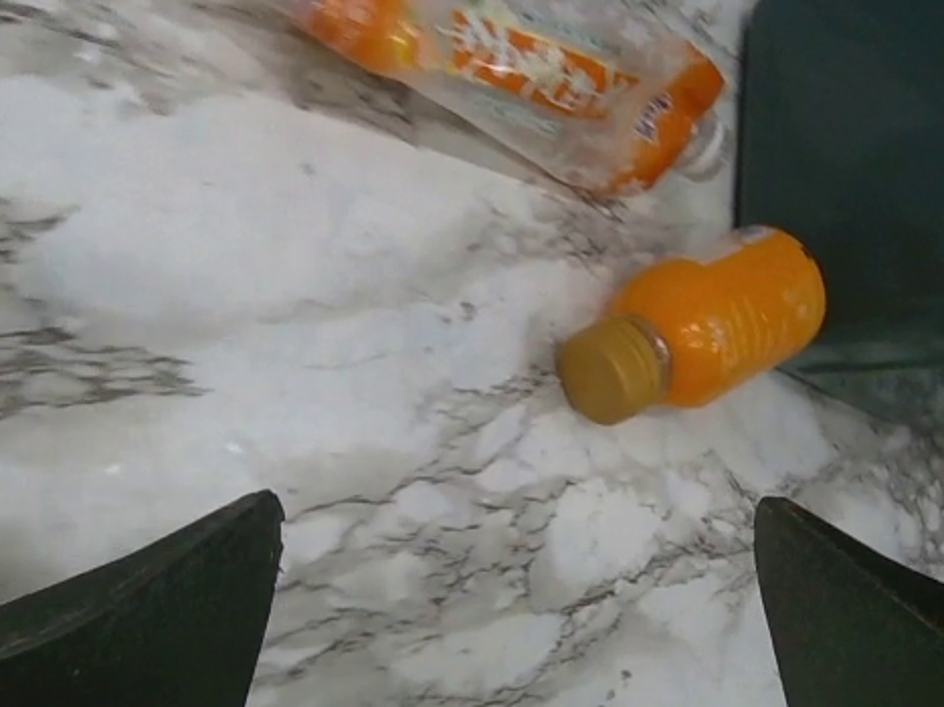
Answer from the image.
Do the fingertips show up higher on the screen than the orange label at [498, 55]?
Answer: no
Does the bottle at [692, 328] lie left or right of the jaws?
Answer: right
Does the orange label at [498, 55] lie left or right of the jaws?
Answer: left
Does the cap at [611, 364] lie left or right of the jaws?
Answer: right
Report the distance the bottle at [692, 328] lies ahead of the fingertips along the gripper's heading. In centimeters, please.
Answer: 14.2
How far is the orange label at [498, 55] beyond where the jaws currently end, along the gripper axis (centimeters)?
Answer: 17.0
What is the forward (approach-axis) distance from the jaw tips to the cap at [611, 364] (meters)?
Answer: 0.125
